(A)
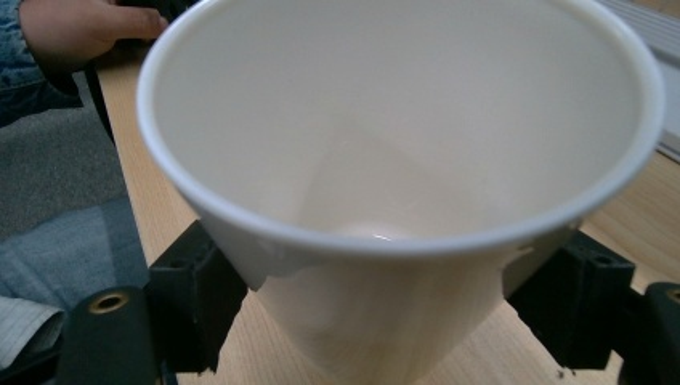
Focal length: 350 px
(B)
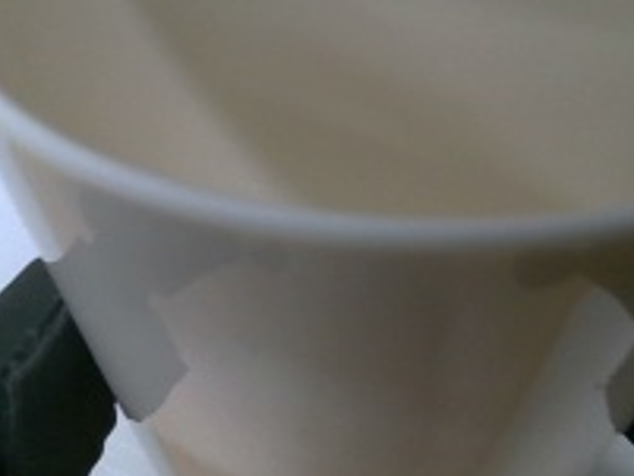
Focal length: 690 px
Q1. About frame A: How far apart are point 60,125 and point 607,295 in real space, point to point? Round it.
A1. 1.54 metres

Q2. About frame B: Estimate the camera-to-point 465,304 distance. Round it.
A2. 0.03 metres

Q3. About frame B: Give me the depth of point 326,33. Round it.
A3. 0.08 metres

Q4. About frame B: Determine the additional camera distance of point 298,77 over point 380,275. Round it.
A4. 0.06 metres

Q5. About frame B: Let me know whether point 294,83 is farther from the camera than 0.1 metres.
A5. no

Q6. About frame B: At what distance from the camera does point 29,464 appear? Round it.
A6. 0.07 metres

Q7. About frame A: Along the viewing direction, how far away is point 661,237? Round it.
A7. 0.19 metres

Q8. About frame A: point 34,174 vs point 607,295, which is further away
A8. point 34,174

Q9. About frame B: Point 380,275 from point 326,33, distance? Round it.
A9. 0.06 metres

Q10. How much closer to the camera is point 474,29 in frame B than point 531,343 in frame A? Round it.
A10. 0.08 metres

